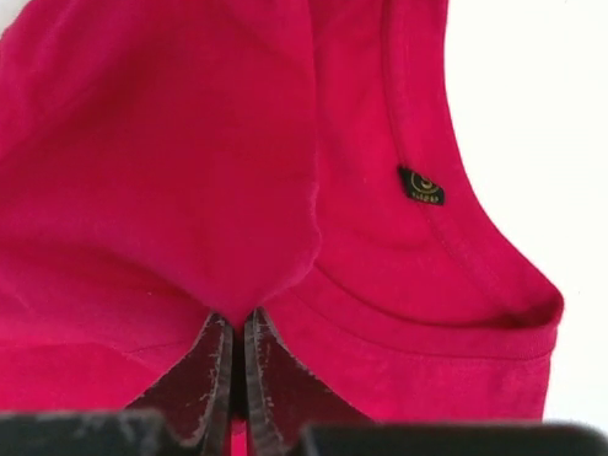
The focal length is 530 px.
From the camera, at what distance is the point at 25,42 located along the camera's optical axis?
0.597ft

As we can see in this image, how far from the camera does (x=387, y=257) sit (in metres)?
0.234

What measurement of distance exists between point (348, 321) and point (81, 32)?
0.511 feet

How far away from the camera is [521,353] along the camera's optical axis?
0.246m

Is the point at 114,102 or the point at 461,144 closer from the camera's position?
the point at 114,102

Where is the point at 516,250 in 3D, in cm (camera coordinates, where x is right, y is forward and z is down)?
(9.2, 24.2, 1.0)

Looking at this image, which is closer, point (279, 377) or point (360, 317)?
point (279, 377)

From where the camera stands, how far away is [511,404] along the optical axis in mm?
251

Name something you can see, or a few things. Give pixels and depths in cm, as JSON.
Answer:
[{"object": "collar", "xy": [462, 259], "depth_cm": 23.7}, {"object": "neck label", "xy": [420, 184], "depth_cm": 22.8}]

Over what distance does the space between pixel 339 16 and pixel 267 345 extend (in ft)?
0.467

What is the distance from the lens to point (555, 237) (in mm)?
248

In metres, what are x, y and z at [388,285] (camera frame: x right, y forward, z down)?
(0.036, 0.236, 0.025)

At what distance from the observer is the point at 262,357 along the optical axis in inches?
3.95

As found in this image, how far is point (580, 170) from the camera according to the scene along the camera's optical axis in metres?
0.240

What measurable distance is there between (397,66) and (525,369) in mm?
145

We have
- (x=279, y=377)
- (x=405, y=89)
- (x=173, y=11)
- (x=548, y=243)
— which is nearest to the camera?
(x=279, y=377)

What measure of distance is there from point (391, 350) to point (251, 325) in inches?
5.23

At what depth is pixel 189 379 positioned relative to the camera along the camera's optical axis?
0.289 ft
